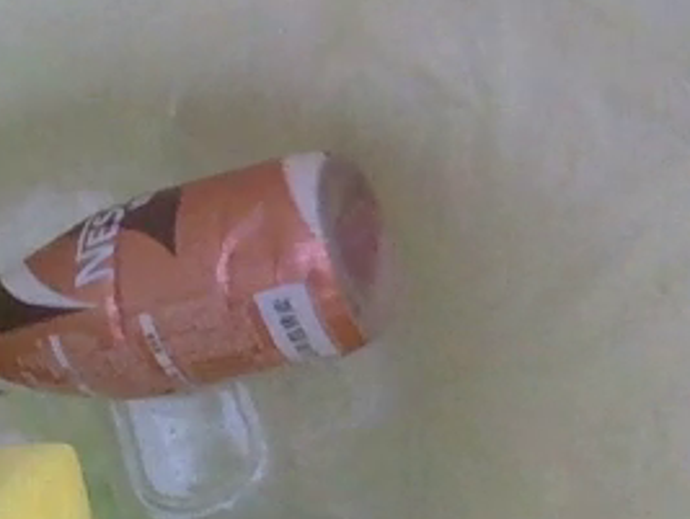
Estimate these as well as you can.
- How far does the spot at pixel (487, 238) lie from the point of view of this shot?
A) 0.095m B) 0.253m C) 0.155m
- B) 0.253m
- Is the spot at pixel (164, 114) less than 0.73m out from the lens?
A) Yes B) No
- A) Yes
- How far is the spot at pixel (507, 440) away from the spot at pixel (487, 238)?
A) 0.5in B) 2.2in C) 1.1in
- B) 2.2in
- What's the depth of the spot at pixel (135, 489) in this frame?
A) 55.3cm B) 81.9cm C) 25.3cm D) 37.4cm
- D) 37.4cm
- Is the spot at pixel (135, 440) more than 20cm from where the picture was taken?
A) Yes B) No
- A) Yes
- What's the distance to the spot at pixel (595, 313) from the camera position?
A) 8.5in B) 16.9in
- A) 8.5in
